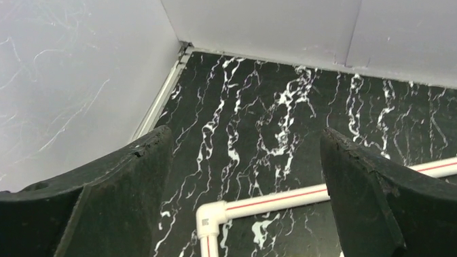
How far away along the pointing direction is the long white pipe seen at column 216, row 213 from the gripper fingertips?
7.1 cm
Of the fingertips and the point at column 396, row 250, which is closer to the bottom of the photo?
the point at column 396, row 250
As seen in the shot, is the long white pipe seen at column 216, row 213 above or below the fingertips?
below
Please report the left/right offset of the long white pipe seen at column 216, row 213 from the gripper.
left by 4.9 cm
